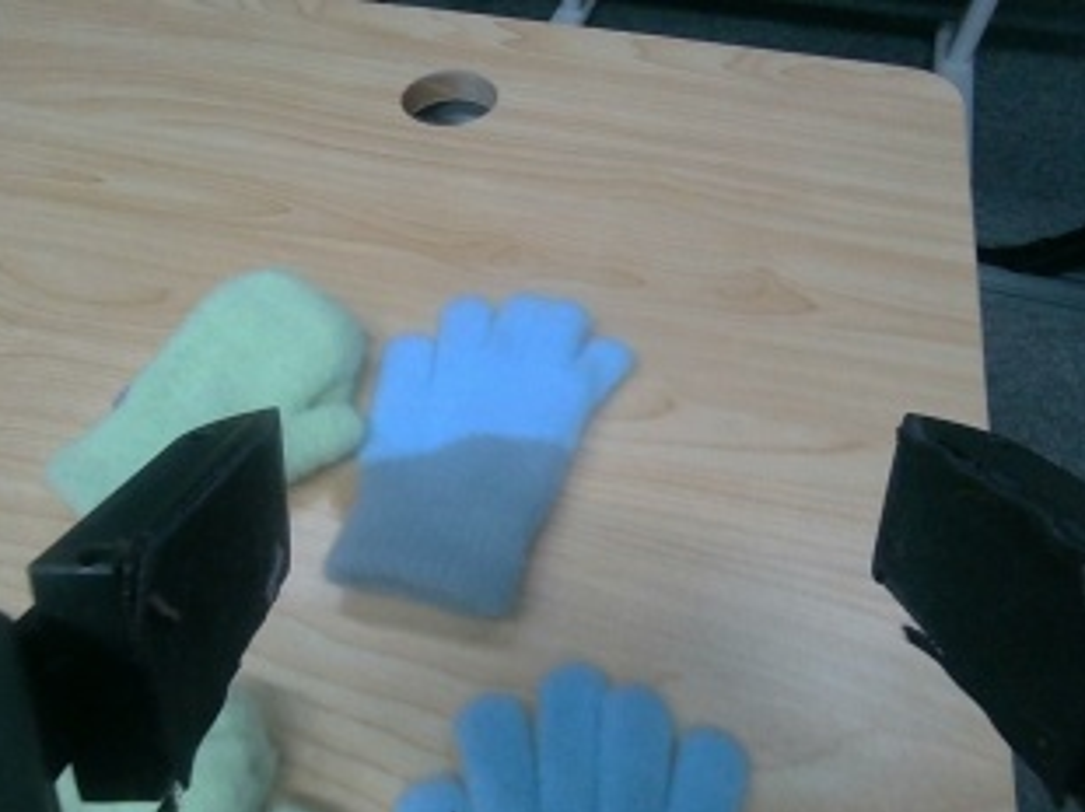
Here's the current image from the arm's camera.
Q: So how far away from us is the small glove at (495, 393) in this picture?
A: About 26.2 cm
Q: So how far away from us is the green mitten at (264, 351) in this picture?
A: About 26.2 cm
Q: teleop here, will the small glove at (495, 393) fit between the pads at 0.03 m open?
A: No
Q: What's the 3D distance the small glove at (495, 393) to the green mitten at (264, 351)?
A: About 8.1 cm
